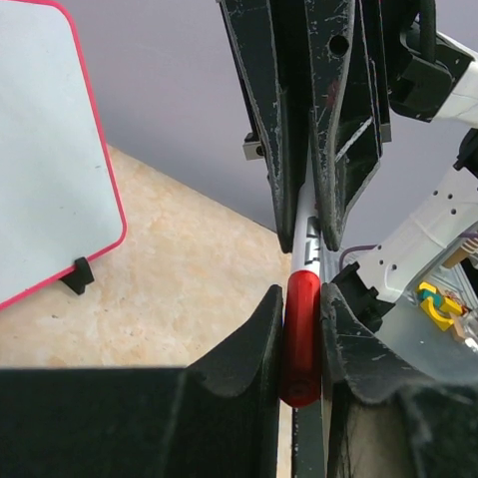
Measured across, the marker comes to 1.1 centimeters.
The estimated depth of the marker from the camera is 11.4 centimeters.
